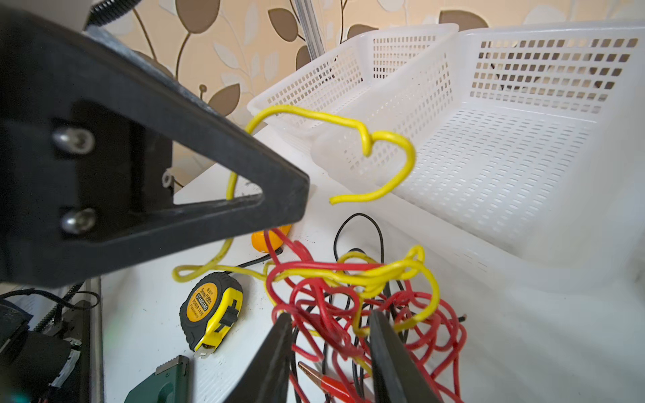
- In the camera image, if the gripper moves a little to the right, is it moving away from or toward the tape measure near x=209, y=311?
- away from
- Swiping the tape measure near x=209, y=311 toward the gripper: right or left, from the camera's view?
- right
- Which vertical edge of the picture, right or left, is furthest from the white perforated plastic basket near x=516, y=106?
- left
